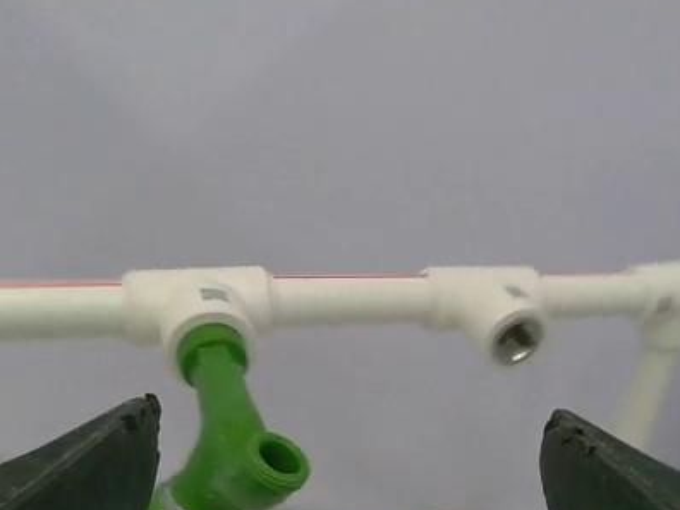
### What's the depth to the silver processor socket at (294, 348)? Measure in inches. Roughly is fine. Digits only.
not in this picture

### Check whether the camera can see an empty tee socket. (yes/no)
yes

